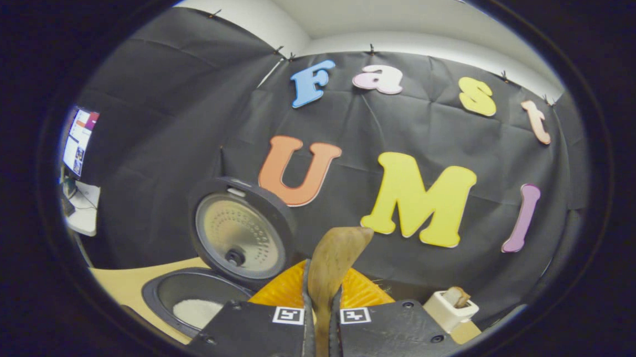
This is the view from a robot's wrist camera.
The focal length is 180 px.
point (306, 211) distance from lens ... 25.3 inches
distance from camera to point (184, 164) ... 26.6 inches
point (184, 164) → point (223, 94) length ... 17.2 inches
